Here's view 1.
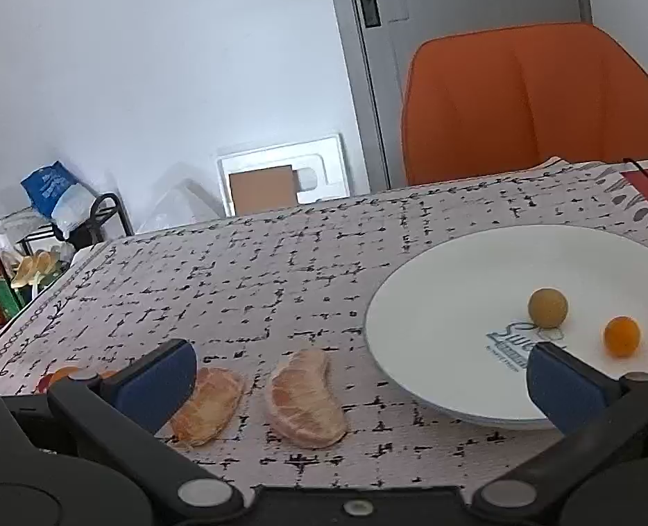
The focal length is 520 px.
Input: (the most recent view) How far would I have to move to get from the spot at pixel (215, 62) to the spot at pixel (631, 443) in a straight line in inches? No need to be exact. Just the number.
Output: 74
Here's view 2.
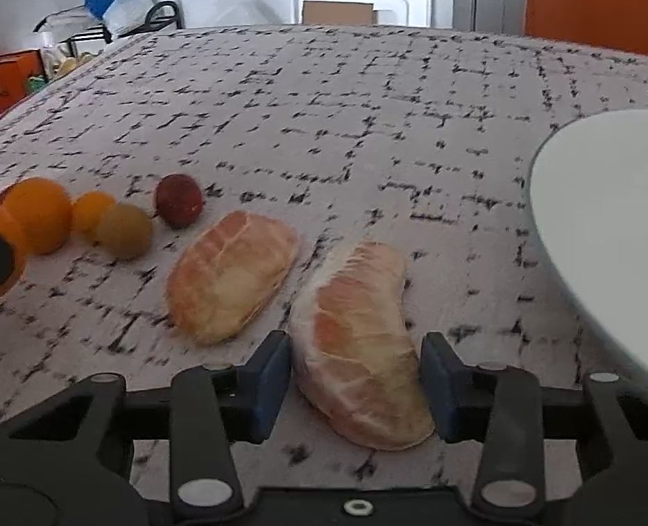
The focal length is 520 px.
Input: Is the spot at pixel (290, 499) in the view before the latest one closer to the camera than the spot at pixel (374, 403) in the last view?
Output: yes
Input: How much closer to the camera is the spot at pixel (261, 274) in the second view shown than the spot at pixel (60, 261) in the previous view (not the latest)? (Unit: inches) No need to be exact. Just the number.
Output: 67
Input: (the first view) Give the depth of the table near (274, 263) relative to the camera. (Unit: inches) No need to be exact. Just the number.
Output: 20
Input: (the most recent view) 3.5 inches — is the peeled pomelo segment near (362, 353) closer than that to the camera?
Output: no
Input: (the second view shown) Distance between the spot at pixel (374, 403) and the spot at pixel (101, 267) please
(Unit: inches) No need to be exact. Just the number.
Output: 6
